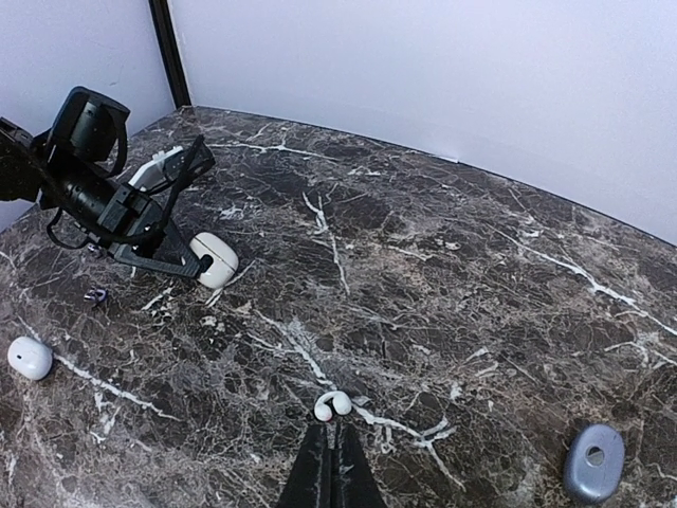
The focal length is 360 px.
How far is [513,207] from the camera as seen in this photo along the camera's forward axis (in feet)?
1.344

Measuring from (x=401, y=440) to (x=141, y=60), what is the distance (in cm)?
83.4

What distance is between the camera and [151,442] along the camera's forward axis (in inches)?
9.37

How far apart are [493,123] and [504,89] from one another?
0.177 ft

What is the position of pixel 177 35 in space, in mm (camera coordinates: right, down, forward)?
(-333, -483, 652)

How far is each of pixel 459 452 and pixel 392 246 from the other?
0.216 m

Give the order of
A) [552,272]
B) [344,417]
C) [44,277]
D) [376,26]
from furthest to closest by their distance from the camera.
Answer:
[376,26]
[44,277]
[552,272]
[344,417]

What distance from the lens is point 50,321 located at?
1.065 feet

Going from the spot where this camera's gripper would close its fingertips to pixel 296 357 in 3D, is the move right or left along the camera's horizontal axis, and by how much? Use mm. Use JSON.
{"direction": "left", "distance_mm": 26}

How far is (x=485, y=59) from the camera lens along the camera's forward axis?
15.67 inches

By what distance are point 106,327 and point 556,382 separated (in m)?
0.426

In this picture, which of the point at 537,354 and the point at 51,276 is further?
the point at 51,276

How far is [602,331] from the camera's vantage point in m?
0.276

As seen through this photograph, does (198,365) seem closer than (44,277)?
Yes

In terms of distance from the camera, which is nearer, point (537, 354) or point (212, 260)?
point (537, 354)

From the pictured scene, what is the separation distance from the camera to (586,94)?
13.58 inches

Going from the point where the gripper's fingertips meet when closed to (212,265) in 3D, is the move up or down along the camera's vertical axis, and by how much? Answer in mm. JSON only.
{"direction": "up", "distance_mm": 42}

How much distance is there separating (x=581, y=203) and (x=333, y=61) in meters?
0.437

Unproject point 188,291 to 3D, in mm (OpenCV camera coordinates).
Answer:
(-141, 37, 347)

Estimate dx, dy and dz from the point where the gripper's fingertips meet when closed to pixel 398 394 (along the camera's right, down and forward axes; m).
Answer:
(0.054, 0.055, 0.169)

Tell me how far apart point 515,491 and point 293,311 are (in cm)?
23.9

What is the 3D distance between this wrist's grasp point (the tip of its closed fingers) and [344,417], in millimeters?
174

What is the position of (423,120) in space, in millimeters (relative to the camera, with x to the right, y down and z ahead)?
(144, -203, 510)

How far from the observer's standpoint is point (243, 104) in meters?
0.691

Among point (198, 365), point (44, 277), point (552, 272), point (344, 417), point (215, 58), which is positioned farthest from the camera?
point (215, 58)

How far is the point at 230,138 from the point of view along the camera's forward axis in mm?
582

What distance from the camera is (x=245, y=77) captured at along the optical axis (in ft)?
2.102
